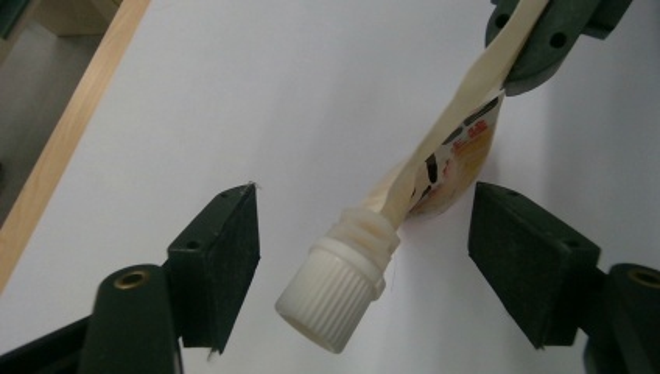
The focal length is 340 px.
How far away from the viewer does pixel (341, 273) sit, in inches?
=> 3.9 inches.
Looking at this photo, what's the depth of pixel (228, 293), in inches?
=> 3.3 inches.
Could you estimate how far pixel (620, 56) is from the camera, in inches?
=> 8.2 inches.
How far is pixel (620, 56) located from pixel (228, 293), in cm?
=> 26.3 centimetres.
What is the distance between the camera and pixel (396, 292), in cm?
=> 20.5 centimetres.
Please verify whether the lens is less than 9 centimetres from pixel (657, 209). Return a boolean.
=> False
